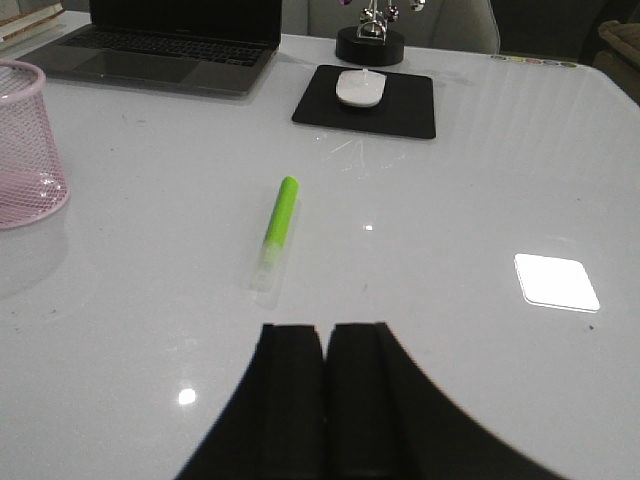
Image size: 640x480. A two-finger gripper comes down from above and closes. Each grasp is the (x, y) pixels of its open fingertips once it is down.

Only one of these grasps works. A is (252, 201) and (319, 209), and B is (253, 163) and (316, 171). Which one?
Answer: A

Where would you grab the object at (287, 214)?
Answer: [[260, 214], [304, 219]]

